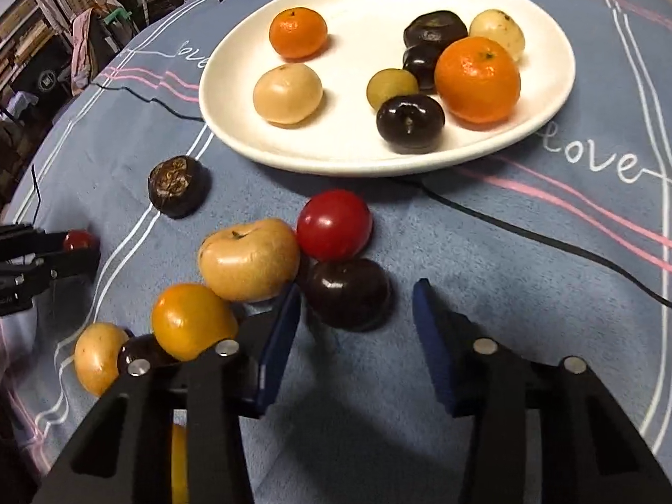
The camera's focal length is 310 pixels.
- Quick check: the dark purple fruit at (348, 295) wider than 2 cm?
a) No b) Yes
- b) Yes
- Work out whether the white plate or the tan fruit at (247, 260) is the more distant one.
a) the tan fruit b) the white plate
- b) the white plate
- Please estimate how far the tan fruit at (247, 260) lies from the red fruit at (334, 226).
a) 5.9 cm b) 3.8 cm
- b) 3.8 cm
